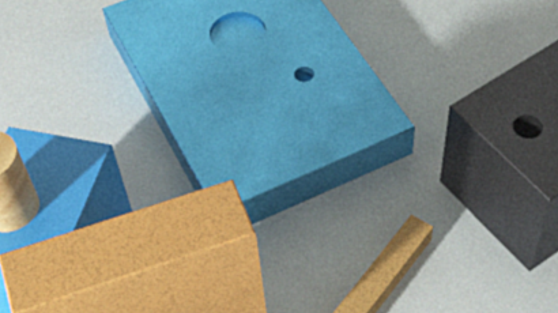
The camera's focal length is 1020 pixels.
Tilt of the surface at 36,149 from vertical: 90 deg
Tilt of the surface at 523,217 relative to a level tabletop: 90 deg
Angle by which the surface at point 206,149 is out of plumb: 90 deg
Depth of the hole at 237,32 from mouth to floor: 4 mm
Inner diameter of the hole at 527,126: 15 mm
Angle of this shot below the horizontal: 53 deg
